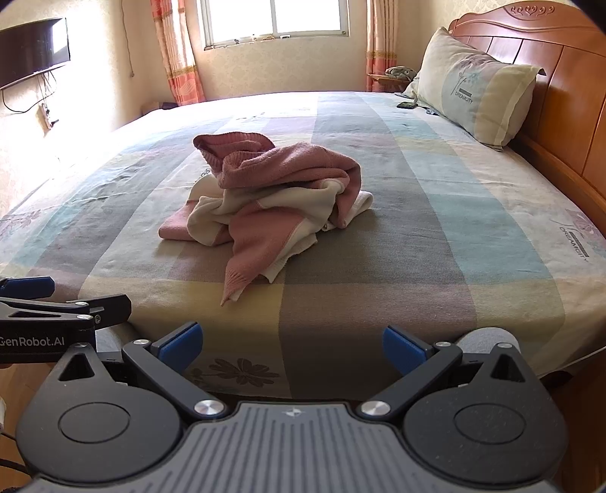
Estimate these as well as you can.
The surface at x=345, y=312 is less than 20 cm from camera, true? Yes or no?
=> No.
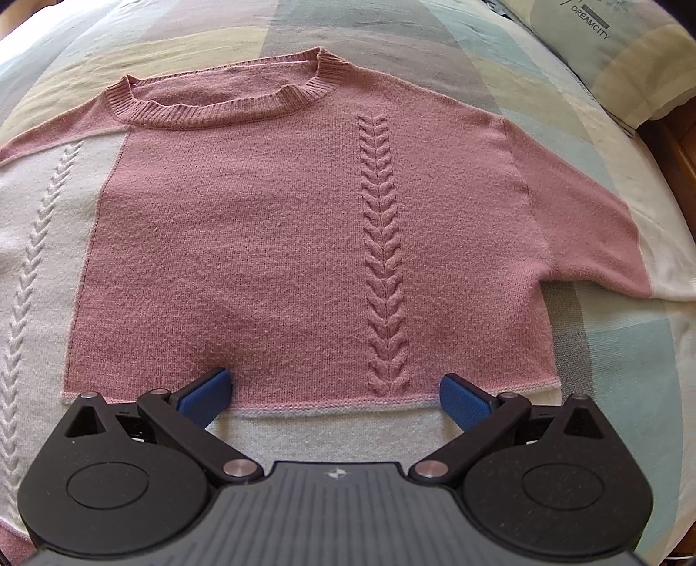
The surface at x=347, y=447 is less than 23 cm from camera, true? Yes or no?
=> Yes.
